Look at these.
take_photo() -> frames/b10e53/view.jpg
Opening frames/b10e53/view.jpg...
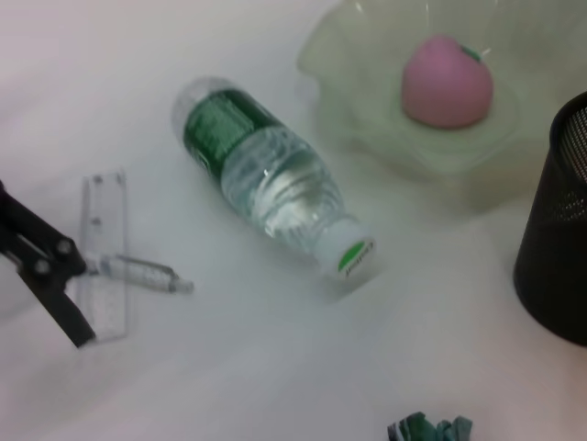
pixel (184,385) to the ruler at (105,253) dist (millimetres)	110
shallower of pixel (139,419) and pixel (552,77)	pixel (139,419)
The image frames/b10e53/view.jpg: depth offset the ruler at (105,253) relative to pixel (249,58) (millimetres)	-141
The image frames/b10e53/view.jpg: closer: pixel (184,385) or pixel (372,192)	pixel (184,385)
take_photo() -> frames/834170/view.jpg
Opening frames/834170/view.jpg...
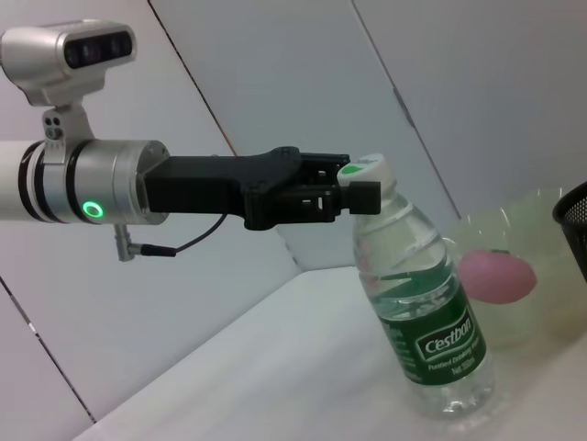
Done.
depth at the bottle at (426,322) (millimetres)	360
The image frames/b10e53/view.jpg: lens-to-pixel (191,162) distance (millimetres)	417
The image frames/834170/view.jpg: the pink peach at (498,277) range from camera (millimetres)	461
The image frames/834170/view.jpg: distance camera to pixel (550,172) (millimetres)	529
